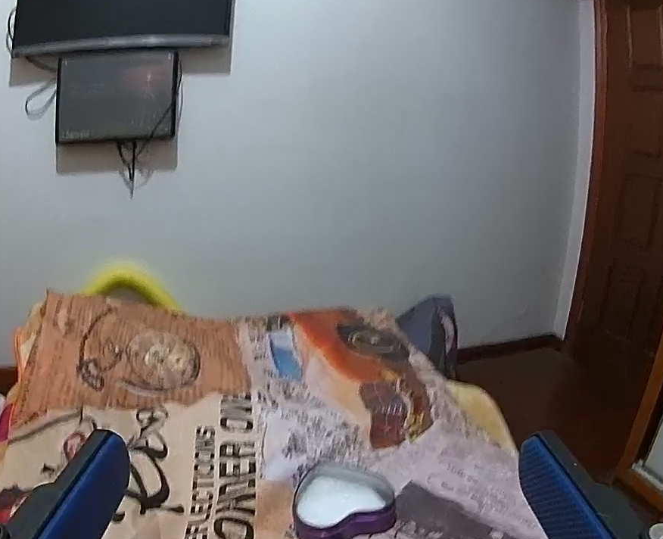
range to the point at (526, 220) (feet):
6.8
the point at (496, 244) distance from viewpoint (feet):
6.6
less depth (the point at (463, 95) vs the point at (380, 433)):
point at (380, 433)
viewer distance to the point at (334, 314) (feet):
3.4
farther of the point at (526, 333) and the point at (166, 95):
point at (526, 333)
